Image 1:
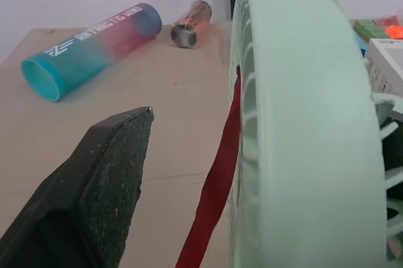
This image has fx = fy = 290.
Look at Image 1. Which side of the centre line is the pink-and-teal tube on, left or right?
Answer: left
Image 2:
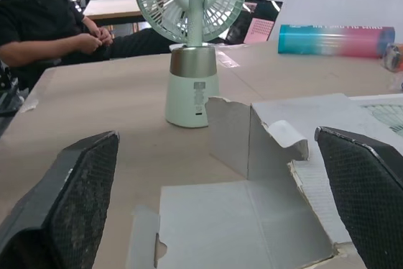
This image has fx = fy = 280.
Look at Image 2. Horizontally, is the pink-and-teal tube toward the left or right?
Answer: right
